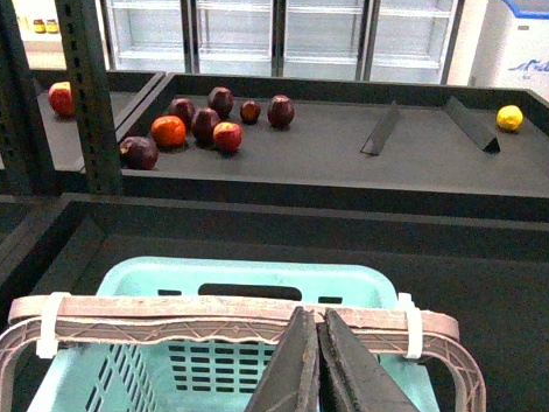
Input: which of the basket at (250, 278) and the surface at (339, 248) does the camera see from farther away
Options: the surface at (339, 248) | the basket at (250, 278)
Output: the surface at (339, 248)
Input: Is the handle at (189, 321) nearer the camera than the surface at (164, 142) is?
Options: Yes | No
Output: Yes
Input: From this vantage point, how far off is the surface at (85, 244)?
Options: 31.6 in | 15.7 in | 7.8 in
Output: 31.6 in
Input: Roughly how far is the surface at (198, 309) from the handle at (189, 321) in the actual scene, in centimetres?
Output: 0.8 cm
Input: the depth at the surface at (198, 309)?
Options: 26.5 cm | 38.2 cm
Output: 26.5 cm
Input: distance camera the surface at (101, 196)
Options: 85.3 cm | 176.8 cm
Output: 85.3 cm
